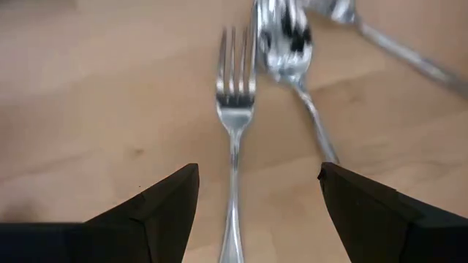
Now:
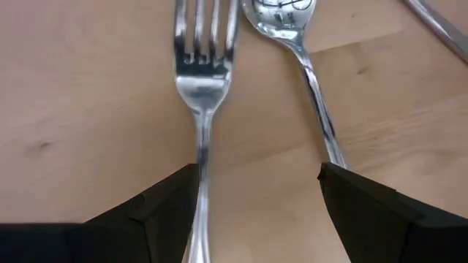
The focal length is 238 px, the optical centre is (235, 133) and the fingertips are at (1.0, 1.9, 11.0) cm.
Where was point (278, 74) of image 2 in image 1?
[288, 107]
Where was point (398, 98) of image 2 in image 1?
[387, 120]
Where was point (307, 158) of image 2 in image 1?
[312, 164]
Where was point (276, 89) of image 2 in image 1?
[286, 116]
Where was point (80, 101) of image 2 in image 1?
[160, 122]
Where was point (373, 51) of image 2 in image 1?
[361, 85]
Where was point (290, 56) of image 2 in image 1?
[294, 93]
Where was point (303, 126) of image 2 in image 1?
[307, 141]
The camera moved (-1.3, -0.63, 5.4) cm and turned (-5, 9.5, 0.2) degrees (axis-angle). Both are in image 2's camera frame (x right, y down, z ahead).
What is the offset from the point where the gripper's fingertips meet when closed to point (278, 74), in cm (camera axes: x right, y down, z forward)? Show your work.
Same point in image 1: (288, 107)
Lens distortion: small
With the camera's turn undone = (288, 107) rotated by (5, -9.5, -0.2) degrees = (248, 86)
Parallax in x = 248 - 278 = -30 px
Pixels from centre = 248 - 235 = 13 px
Depth = (focal length · move right - pixels from centre · move ahead) / parallax = (238 · (-1.3) - 13 · 5.4) / (-30) = (-309.4 - 70.2) / (-30) = -379.6 / (-30) = 12.7 cm
Right of the camera = (x - centre x) · depth / focal length = (278 - 235) · 12.7 / 238 = 2.3 cm
Down from the camera = (y - centre y) · depth / focal length = (74 - 133) · 12.7 / 238 = -3.1 cm
Offset = (right, down, depth) - fingertips = (2.3, -3.1, 12.7) - (1.0, 1.9, 11.0) = (1.3, -5.0, 1.7) cm
Between the fingers? no
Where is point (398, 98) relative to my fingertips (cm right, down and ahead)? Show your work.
Same point in image 1: (387, 120)
Lens distortion: small
With the camera's turn undone = (387, 120) rotated by (5, -9.5, -0.2) degrees = (337, 101)
Parallax in x = 337 - 398 = -61 px
Pixels from centre = 337 - 235 = 102 px
Depth = (focal length · move right - pixels from centre · move ahead) / parallax = (238 · (-1.3) - 102 · 5.4) / (-61) = (-309.4 - 550.8) / (-61) = -860.2 / (-61) = 14.1 cm
Right of the camera = (x - centre x) · depth / focal length = (398 - 235) · 14.1 / 238 = 9.7 cm
Down from the camera = (y - centre y) · depth / focal length = (98 - 133) · 14.1 / 238 = -2.1 cm
Offset = (right, down, depth) - fingertips = (9.7, -2.1, 14.1) - (1.0, 1.9, 11.0) = (8.7, -4.0, 3.1) cm
Between the fingers? no
